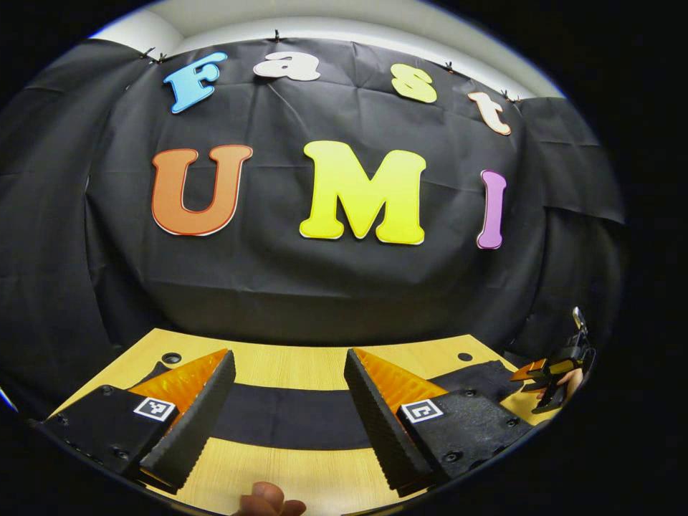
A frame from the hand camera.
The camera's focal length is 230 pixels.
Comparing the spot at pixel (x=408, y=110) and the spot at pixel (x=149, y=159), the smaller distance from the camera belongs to the spot at pixel (x=149, y=159).
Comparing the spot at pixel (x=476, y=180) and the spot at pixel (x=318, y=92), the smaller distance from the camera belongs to the spot at pixel (x=318, y=92).
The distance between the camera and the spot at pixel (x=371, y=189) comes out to 58.0 cm.
